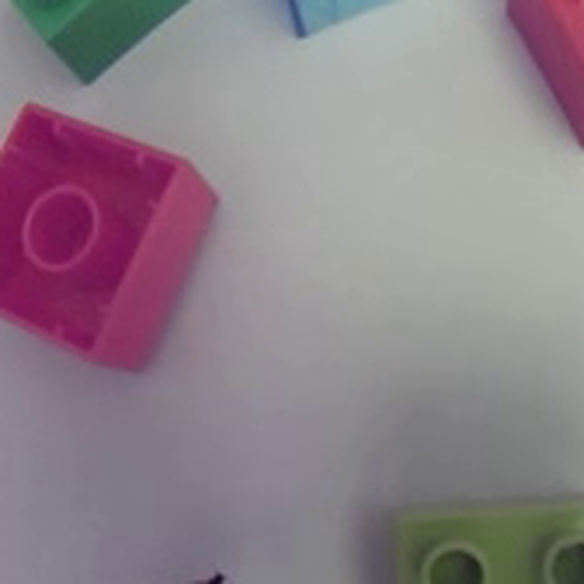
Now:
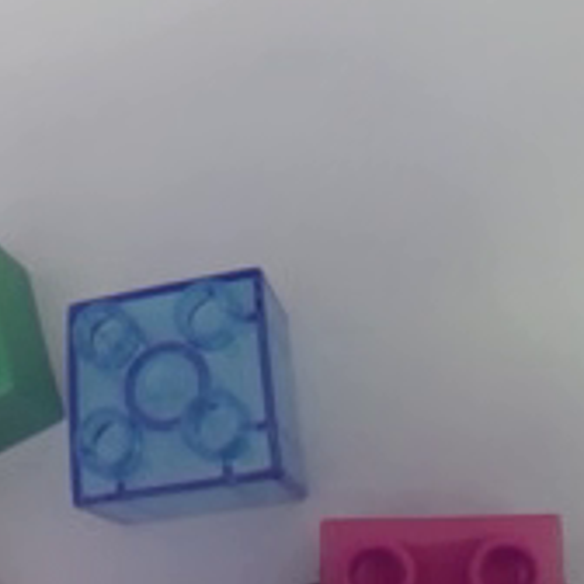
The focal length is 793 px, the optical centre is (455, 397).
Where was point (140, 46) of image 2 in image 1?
out of view
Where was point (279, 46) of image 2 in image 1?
out of view
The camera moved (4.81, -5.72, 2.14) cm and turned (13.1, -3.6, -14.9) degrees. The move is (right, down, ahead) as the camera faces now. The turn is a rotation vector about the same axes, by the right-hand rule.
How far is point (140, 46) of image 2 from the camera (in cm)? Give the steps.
Match in image 1: out of view, so can't triangulate
Estimated depth ~ 14.4 cm
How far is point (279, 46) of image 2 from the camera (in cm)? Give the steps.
Match in image 1: out of view, so can't triangulate
Estimated depth ~ 14.4 cm
